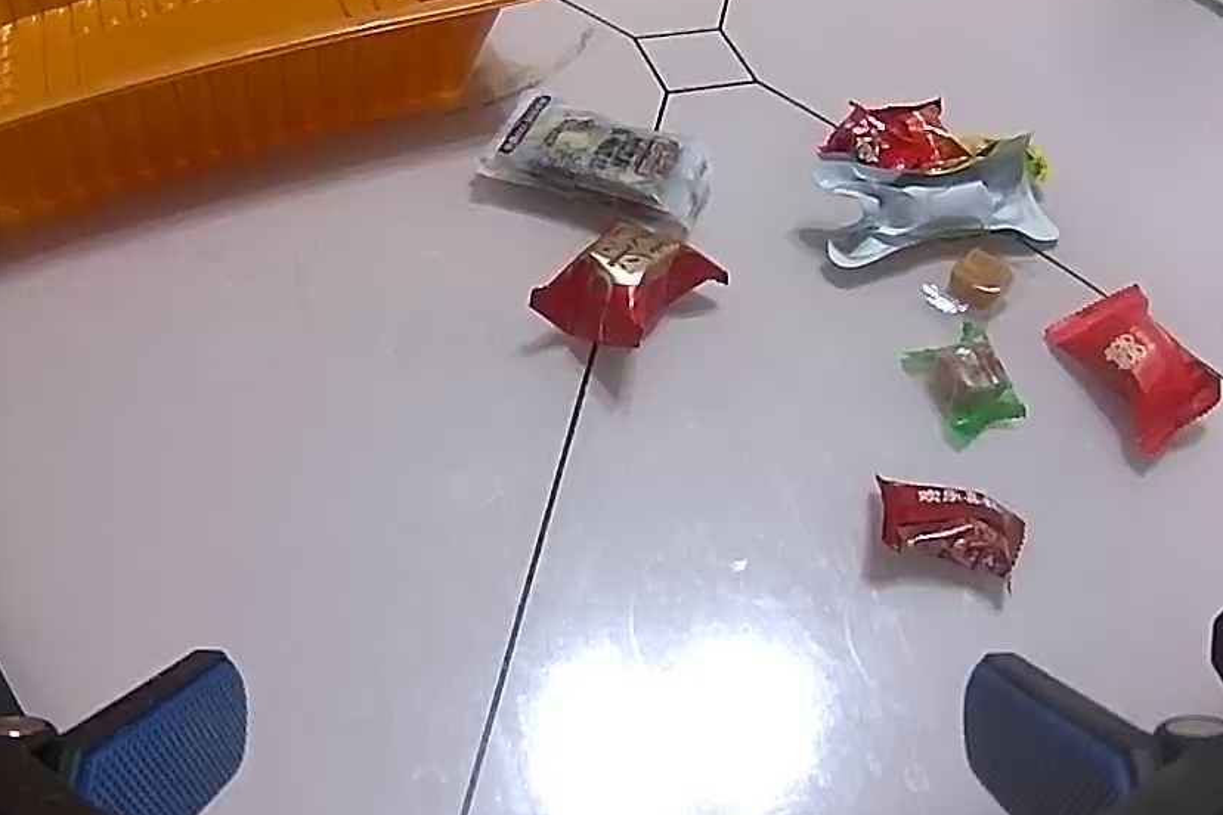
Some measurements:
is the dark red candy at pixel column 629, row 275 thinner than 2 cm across No.
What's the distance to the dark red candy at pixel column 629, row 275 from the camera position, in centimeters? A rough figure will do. Around 37 cm.
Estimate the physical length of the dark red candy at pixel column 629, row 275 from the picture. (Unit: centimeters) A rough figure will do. Around 5 cm.
